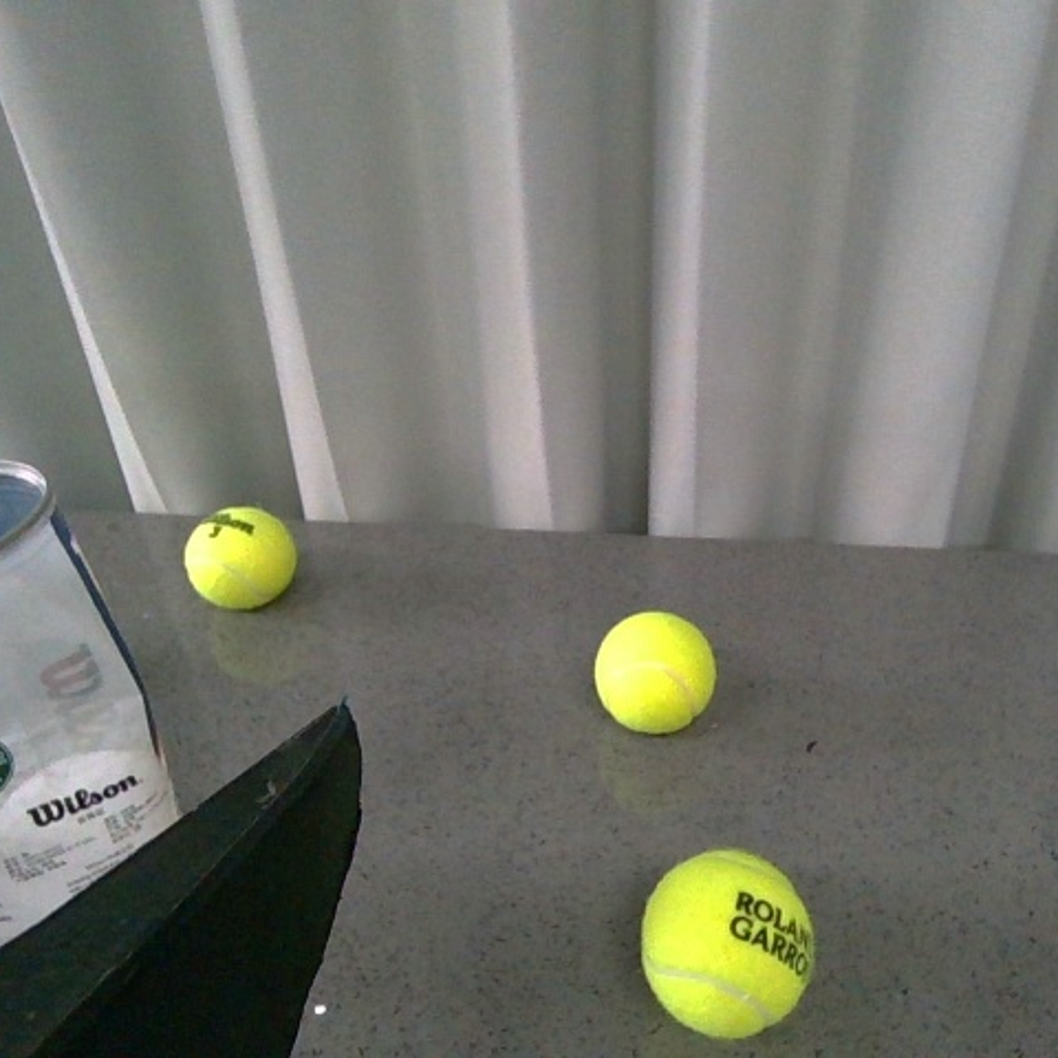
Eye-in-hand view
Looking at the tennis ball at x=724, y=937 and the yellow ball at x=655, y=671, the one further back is the yellow ball.
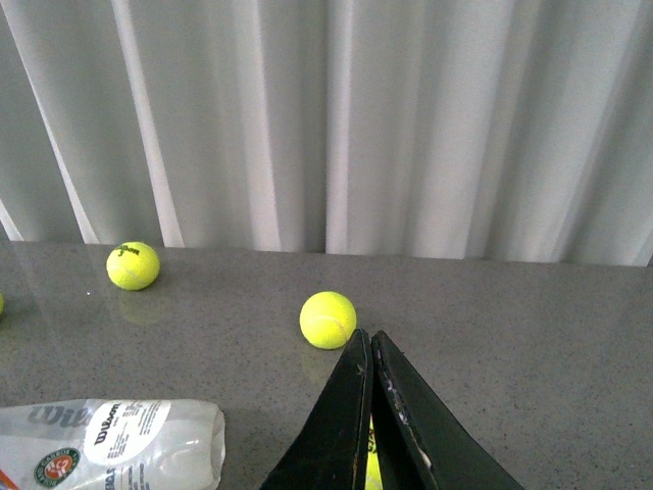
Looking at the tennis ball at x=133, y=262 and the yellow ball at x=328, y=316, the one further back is the tennis ball.
